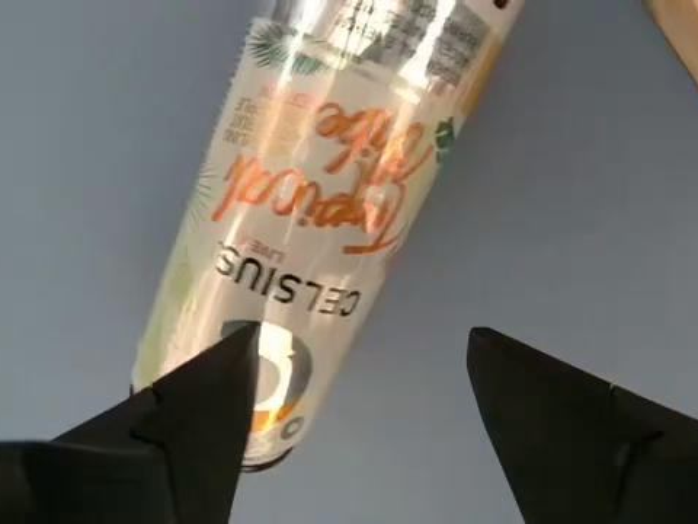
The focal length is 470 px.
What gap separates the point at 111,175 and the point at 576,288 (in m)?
0.153

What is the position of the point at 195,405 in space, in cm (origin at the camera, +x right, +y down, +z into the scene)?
(-2.3, 2.1, 6.7)

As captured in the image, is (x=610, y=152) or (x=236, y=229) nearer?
(x=236, y=229)

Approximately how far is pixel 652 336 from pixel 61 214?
0.198 meters

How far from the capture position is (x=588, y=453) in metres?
0.067

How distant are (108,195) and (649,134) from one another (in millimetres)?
165

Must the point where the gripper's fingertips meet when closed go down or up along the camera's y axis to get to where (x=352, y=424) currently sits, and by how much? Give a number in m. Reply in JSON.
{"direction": "down", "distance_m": 0.040}

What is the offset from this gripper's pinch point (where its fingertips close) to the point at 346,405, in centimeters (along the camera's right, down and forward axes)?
(-0.4, 3.2, 6.3)

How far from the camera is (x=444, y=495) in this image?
183mm

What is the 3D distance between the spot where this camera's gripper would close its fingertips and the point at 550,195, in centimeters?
8.1

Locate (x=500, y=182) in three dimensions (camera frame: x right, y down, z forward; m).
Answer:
(0.046, -0.024, 0.148)

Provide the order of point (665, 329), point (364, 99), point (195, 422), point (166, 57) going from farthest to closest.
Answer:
point (665, 329), point (166, 57), point (364, 99), point (195, 422)

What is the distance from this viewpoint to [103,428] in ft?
0.195

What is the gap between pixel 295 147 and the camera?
3.62 inches

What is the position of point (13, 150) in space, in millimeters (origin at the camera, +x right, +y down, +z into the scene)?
(-106, -35, 141)

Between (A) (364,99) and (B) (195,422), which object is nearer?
(B) (195,422)

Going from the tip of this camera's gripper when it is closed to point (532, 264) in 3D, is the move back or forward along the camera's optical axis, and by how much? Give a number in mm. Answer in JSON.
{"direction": "forward", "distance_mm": 45}

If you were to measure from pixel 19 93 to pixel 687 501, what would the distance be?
0.582 feet

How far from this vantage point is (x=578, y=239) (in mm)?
152

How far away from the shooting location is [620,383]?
0.540ft

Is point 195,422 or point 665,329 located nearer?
point 195,422

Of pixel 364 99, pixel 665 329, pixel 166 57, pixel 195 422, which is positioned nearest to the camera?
pixel 195 422

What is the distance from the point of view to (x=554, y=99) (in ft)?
0.461

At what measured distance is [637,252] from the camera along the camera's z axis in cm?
15.3

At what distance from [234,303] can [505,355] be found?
56mm

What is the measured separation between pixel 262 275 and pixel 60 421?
0.125 metres

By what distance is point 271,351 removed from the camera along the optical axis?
0.340 feet
